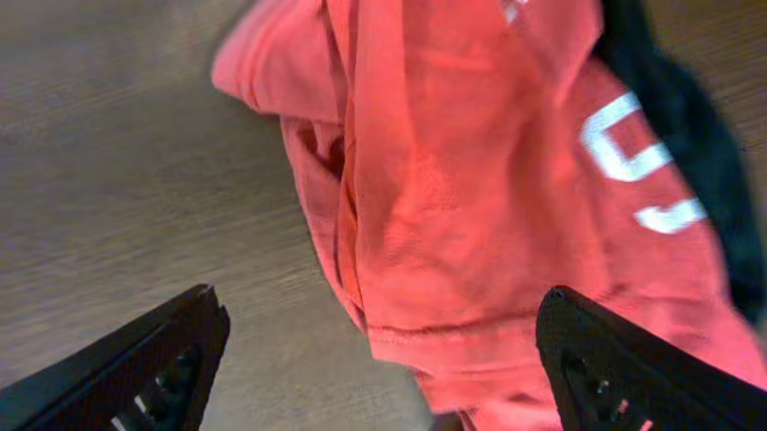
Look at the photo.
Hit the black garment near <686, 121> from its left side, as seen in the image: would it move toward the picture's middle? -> no
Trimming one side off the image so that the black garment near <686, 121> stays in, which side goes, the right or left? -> left
